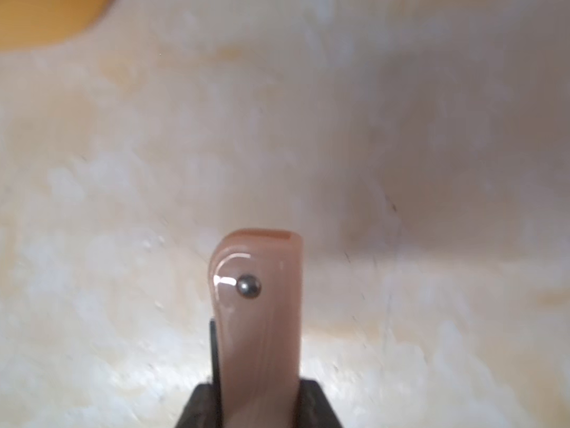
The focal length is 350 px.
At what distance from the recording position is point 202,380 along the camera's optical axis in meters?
0.18

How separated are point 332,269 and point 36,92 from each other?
0.17 m

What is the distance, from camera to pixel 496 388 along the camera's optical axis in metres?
0.17

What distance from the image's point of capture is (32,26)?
0.14m

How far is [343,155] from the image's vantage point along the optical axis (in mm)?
170

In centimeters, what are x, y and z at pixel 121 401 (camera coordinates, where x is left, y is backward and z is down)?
(8.7, -17.9, 9.2)

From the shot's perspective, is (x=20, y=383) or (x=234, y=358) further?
(x=20, y=383)

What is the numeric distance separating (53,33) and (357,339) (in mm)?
198

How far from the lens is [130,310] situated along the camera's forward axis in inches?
6.94

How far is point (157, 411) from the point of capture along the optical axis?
17.9 centimetres

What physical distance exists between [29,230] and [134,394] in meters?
0.10

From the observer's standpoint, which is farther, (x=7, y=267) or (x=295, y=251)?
(x=7, y=267)

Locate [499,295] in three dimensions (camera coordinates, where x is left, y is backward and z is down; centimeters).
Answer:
(-9.6, -17.3, 3.5)

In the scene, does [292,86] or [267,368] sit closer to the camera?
[267,368]

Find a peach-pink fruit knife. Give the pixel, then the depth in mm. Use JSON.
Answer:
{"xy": [259, 315], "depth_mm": 79}

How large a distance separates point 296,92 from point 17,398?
211 mm

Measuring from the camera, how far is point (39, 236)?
17.5cm

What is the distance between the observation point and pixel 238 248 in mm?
76
